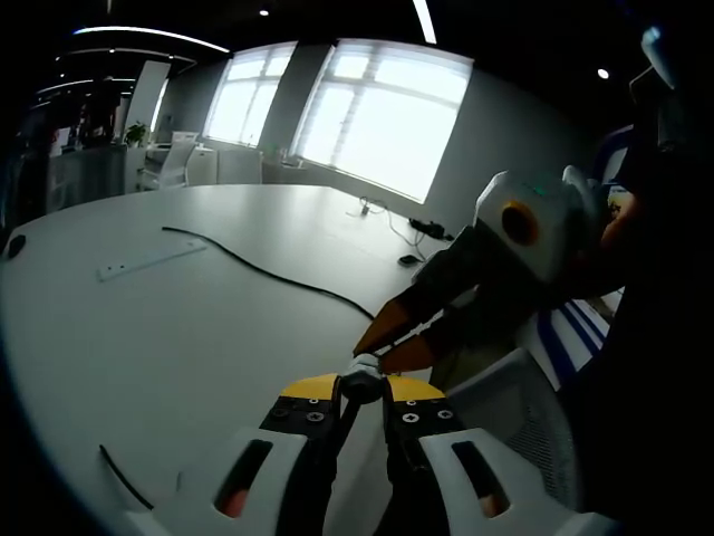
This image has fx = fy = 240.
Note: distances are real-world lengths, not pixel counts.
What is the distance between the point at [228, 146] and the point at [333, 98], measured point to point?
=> 211 cm
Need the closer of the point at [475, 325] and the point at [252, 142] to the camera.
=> the point at [475, 325]
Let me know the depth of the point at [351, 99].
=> 225 cm
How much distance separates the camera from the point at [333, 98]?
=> 233 cm
